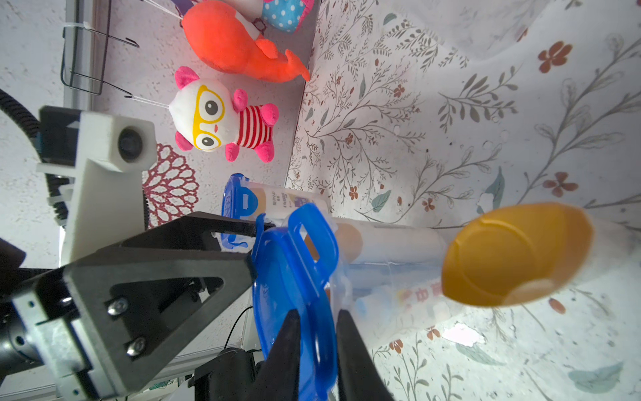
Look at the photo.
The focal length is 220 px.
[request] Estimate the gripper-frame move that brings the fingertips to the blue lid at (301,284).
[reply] left: 0.8 cm, up: 1.1 cm, forward: 0.9 cm
